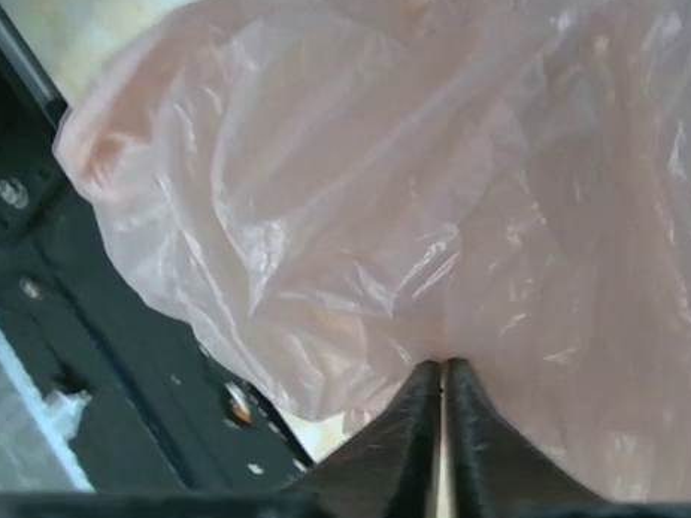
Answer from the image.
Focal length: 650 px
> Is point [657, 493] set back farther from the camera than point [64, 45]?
no
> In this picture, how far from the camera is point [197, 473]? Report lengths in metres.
around 0.347 m
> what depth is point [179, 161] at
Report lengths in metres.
around 0.180 m
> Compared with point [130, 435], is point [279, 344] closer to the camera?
yes
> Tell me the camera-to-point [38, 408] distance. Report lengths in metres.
around 0.397 m
